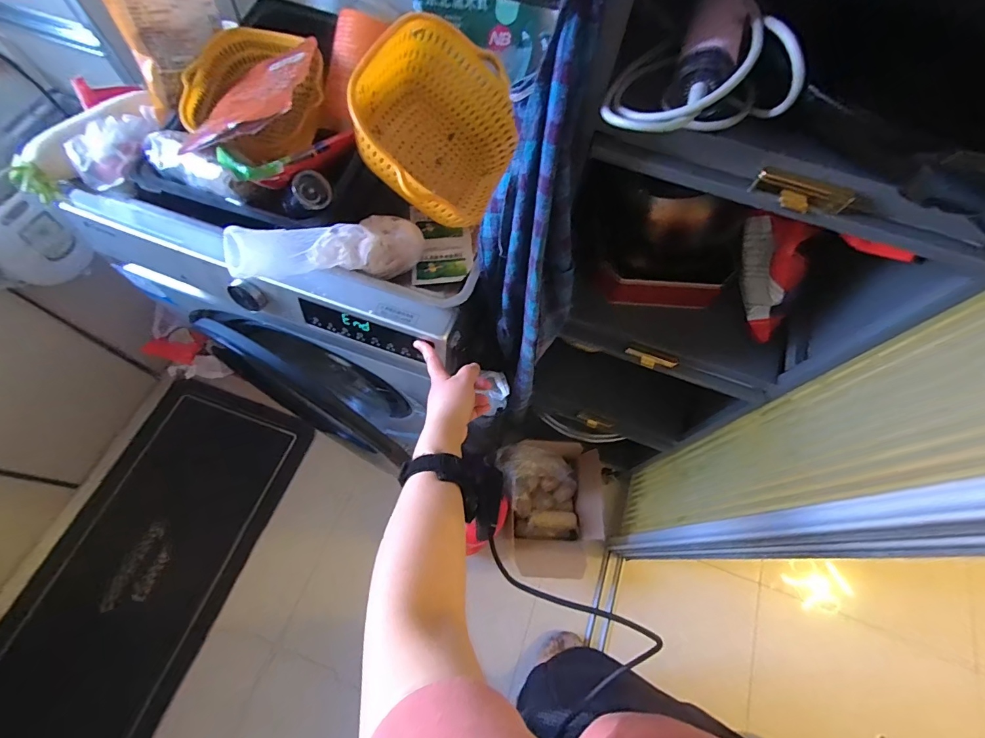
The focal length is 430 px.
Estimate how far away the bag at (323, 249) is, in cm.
50.5
